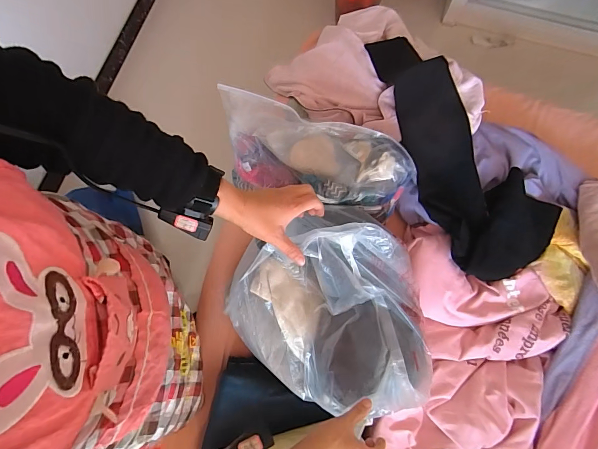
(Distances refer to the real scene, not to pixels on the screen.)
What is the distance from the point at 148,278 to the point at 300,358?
1.044 feet

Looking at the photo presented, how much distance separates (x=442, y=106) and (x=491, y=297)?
0.435 meters

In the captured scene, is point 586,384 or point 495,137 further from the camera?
point 495,137

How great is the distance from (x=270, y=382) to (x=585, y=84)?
6.561ft

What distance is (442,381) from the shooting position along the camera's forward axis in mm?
688

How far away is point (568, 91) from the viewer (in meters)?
1.722

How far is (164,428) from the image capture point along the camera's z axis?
0.595 meters

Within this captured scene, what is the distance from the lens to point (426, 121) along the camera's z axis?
798mm

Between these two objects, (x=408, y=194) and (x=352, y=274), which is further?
(x=408, y=194)

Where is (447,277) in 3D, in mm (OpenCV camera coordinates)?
(315, 113, 734)

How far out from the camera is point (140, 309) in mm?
445

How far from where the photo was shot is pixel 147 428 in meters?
0.541

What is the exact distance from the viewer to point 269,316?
25.95 inches

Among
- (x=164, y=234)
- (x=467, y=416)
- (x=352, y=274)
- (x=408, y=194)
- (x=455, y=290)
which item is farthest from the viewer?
(x=164, y=234)

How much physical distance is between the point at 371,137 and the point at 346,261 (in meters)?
0.320

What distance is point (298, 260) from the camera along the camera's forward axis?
49.4 cm

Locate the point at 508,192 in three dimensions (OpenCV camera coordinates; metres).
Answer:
(0.471, -0.072, 0.779)

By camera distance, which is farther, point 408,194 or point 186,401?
point 408,194

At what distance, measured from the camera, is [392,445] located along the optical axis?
0.670 m

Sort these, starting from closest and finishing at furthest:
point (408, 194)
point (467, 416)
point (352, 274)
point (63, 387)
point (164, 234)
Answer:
point (63, 387)
point (352, 274)
point (467, 416)
point (408, 194)
point (164, 234)

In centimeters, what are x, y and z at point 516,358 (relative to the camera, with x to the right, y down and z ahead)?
(44.8, 27.7, 71.4)

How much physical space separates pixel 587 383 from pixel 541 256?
0.854 ft

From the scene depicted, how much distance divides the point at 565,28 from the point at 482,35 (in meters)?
0.322
